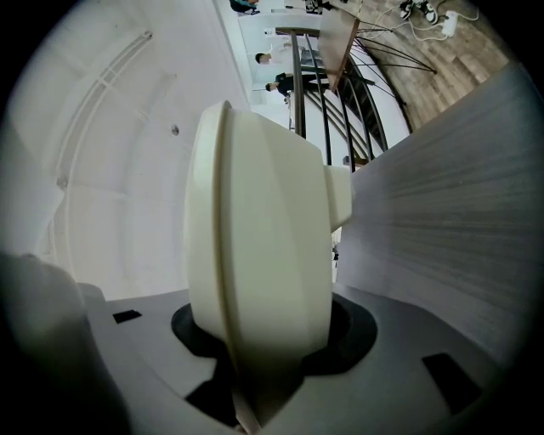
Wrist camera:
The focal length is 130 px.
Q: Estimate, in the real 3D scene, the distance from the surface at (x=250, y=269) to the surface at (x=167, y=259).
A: roughly 3.687 metres
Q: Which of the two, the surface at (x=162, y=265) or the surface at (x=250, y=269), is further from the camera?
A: the surface at (x=162, y=265)
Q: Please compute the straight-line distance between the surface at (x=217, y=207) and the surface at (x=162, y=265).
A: roughly 3.622 metres
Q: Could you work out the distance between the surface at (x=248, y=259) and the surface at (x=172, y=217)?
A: roughly 3.672 metres
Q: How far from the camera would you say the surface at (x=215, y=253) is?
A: roughly 0.086 metres
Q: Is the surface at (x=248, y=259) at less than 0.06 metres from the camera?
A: nope
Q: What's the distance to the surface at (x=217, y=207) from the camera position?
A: roughly 0.088 metres
